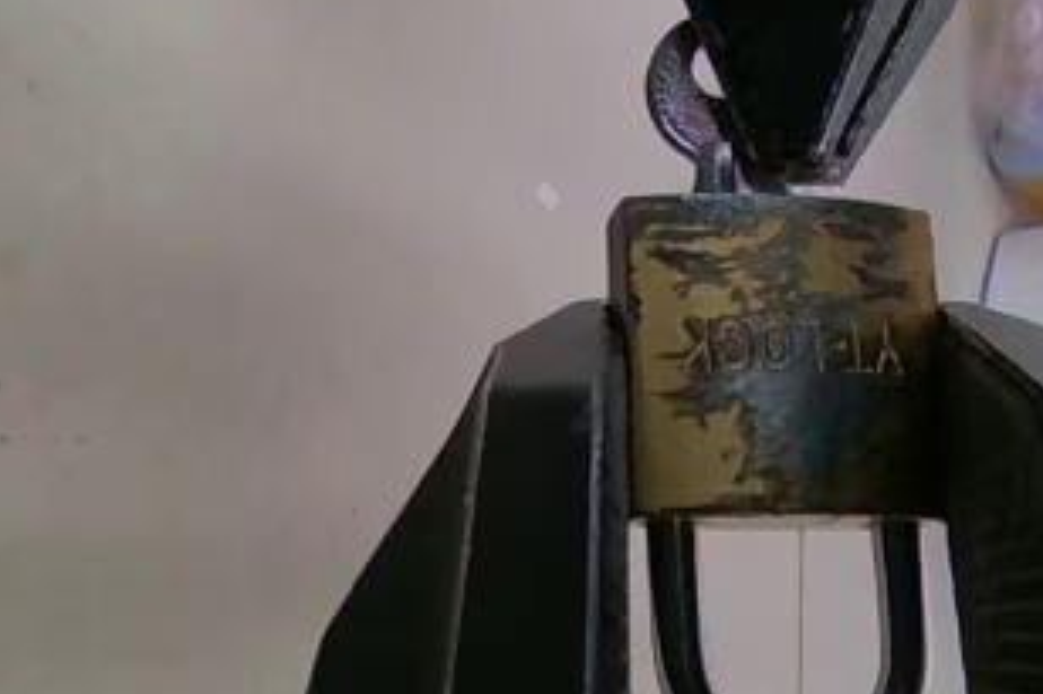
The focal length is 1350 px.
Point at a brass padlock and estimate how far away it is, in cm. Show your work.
Location: (777, 309)
Edge pixels: (772, 194), (772, 516)
Size in the image = 516 − 194 = 322 px
True size ≈ 2.3 cm
Distance = focal length × true size / size in the image = 1350 × 2.3 / 322 = 9.6 cm
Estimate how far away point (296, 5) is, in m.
0.203
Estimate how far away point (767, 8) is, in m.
0.101
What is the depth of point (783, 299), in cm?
9.6
